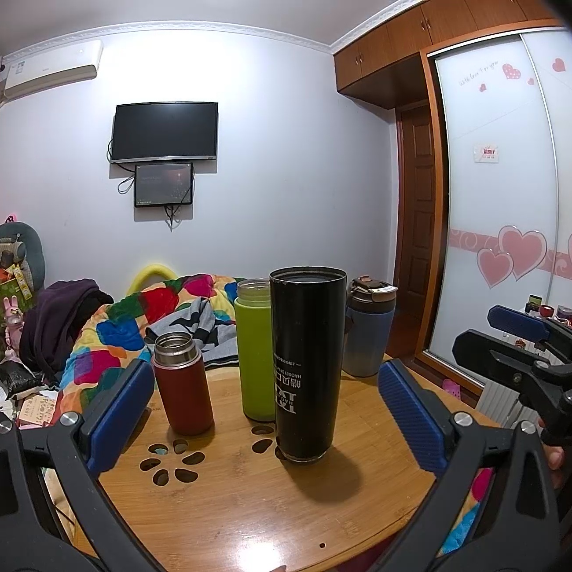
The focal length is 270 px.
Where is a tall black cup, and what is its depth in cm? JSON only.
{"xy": [307, 365], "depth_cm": 20.7}
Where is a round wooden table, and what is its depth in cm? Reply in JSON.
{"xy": [267, 506], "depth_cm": 19.4}
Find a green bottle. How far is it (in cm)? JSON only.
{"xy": [254, 348], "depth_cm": 29.8}
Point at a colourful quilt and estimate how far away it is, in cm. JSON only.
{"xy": [126, 335], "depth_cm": 76.8}
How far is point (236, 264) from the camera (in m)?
2.019
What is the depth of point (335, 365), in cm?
21.7
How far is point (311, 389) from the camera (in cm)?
21.3
